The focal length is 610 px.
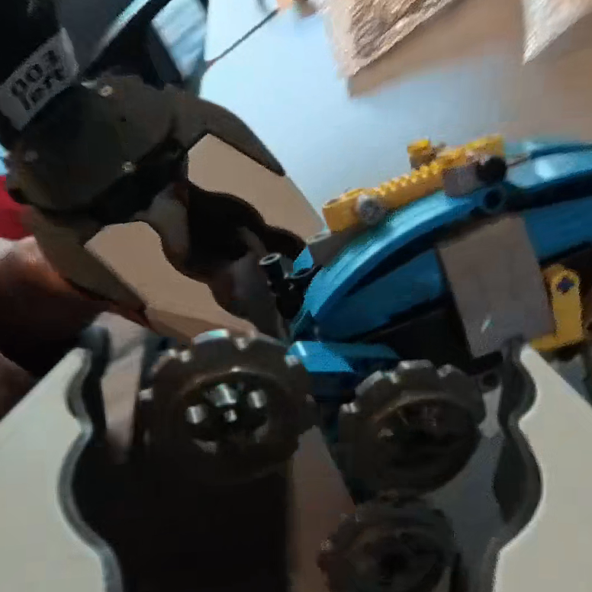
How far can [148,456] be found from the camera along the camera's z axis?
0.329 metres

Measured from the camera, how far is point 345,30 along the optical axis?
51.1cm

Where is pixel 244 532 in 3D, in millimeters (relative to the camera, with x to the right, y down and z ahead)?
(-22, 105, 257)

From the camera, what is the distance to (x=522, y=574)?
0.232 feet

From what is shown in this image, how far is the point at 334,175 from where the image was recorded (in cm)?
43.1

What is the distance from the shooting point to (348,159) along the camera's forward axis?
1.421 ft

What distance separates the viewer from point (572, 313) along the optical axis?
0.173 metres

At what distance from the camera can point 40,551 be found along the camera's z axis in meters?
0.076

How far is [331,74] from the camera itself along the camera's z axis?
20.91 inches

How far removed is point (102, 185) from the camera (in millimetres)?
260
